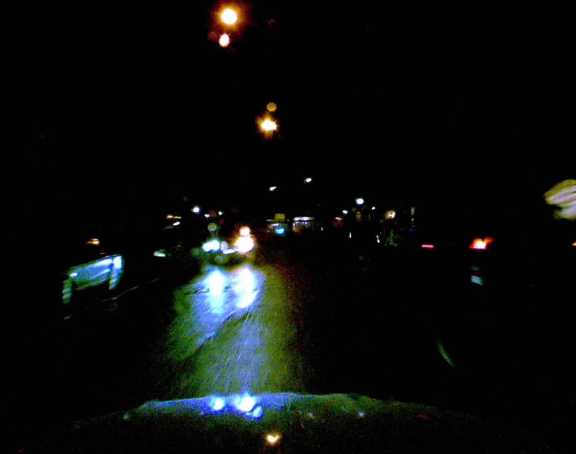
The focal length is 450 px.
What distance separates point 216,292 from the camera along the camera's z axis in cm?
1040

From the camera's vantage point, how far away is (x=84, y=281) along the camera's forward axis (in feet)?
34.2

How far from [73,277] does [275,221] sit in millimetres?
36945

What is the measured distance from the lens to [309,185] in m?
48.6

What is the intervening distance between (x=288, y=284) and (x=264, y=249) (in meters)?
36.0

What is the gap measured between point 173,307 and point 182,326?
1.82 meters

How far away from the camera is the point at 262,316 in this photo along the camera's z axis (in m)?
7.46

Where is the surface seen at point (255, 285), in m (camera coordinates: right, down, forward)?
(-0.90, 1.46, 11.42)

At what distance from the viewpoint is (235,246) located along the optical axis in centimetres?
2065

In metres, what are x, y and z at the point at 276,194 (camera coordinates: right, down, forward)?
(-1.41, -3.38, 46.97)

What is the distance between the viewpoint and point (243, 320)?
290 inches

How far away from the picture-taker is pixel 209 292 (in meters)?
10.4

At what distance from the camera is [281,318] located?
7351mm

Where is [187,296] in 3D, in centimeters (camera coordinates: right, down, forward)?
(-226, 152, 985)

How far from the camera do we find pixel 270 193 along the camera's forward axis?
47.0 metres
